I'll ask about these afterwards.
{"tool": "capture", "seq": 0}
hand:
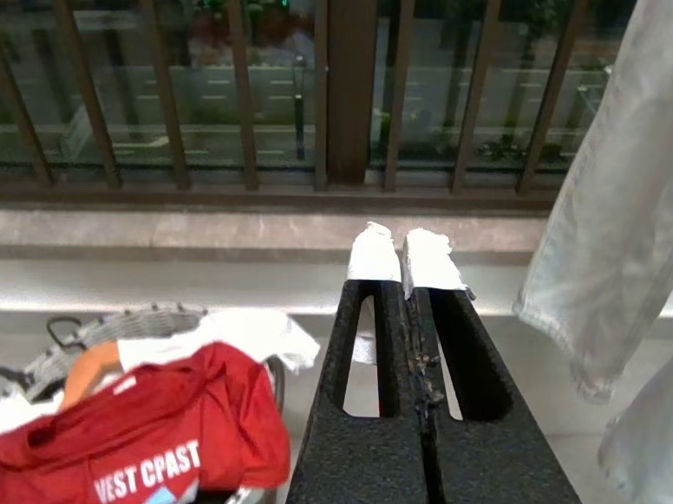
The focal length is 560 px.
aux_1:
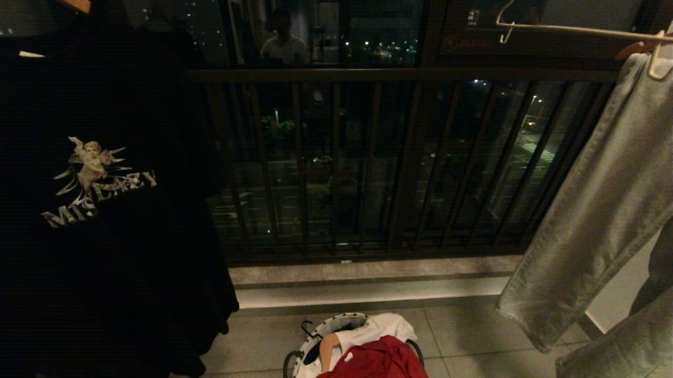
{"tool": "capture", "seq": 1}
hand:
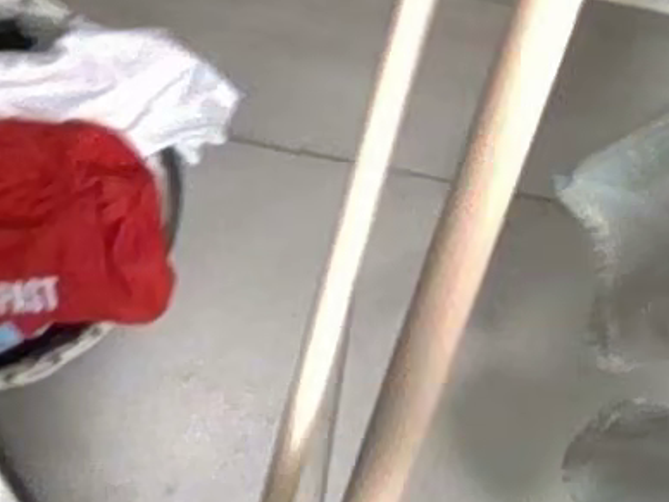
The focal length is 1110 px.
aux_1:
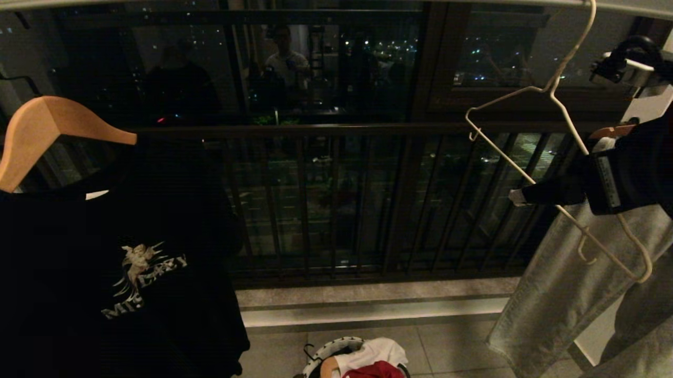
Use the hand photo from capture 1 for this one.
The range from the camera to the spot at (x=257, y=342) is 131.4 cm.
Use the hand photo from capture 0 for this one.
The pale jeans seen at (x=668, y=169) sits 48.6 cm from the camera.
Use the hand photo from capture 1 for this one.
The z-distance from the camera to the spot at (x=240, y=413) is 131.0 cm.
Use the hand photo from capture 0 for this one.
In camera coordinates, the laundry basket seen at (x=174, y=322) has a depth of 84.1 cm.
